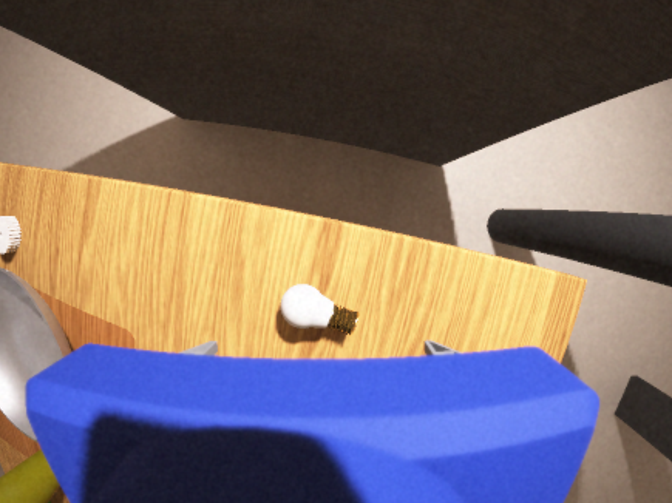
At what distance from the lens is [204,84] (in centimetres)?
47.6

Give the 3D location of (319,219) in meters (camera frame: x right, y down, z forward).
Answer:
(-0.011, -0.021, 0.221)

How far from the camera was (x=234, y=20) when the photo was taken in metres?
0.262

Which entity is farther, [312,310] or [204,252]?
[204,252]

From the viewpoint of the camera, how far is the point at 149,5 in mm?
228

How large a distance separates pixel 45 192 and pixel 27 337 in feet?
0.477

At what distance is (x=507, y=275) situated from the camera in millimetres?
224

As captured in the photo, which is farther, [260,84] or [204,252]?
[260,84]

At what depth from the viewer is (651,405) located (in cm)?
72.6

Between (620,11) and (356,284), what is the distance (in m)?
0.251

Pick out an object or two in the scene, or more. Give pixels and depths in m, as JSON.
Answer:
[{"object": "cup", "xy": [37, 482], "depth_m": 0.208}, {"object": "bowl", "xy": [11, 338], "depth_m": 0.234}, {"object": "gear", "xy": [6, 233], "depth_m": 0.210}, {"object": "bulb", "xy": [315, 310], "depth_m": 0.203}]

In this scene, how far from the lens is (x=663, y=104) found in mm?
748

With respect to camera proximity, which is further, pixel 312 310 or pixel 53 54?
pixel 53 54

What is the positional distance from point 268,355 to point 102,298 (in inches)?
5.68

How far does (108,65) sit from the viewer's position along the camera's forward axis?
1.289ft

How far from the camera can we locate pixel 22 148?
0.803 m

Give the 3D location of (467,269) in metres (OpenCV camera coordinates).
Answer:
(0.090, 0.012, 0.223)

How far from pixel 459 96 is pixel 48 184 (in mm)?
426
